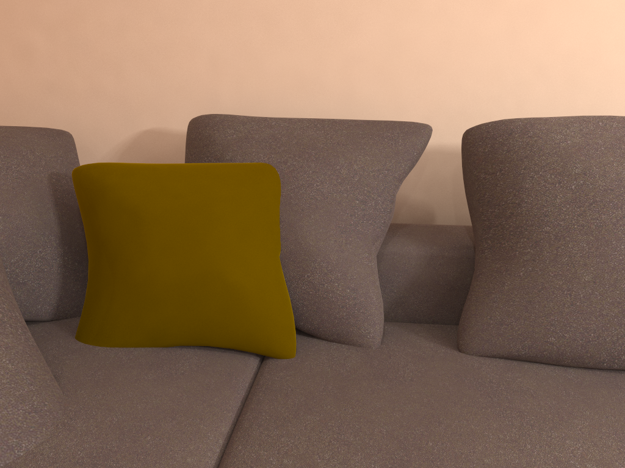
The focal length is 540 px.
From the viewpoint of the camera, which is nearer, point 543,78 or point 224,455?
point 224,455

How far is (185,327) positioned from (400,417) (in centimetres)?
55

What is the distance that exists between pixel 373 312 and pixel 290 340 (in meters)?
0.22

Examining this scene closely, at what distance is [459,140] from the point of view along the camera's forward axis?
1.84 m

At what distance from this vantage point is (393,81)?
71.3 inches

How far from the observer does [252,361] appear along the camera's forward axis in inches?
51.8

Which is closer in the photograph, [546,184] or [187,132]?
[546,184]

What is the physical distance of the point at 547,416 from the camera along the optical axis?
1.04 meters

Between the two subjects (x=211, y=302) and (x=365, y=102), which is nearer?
(x=211, y=302)

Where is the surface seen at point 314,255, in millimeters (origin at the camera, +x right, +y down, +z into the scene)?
(5, 55, 1369)

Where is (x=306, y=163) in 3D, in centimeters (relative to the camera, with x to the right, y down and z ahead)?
(-2, -19, 144)

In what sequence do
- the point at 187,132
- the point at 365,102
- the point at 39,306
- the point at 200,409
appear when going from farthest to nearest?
the point at 365,102
the point at 187,132
the point at 39,306
the point at 200,409

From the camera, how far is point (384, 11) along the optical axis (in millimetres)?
1752

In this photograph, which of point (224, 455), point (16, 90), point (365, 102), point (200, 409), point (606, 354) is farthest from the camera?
point (16, 90)

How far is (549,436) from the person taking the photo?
98 cm

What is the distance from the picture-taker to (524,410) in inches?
41.8

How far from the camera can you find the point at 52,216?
1.47 meters

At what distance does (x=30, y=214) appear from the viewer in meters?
1.41

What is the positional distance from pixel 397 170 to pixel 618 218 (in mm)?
542

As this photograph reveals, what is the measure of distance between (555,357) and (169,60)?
1516mm

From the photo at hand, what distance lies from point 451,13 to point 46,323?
4.99ft

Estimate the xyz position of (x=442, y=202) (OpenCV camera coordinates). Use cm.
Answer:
(46, -11, 191)

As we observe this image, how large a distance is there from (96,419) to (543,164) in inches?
43.9
